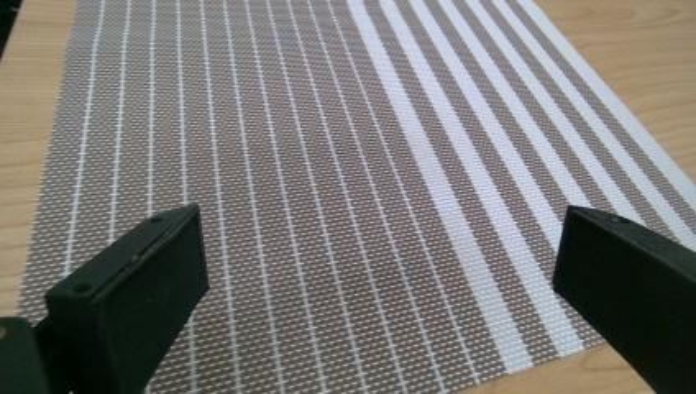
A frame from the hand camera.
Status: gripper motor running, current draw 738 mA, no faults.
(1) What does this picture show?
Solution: A woven grey-brown mat with white stripes lies on a light wooden surface, with two dark gripper fingers at the lower edges of the view.
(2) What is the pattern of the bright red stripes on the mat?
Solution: The stripes are white, not red; some are thin and some wide.
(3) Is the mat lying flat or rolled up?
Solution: Lying flat
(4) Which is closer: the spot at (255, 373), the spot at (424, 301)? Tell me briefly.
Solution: the spot at (255, 373)
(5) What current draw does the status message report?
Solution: The reported current draw is 738 mA.
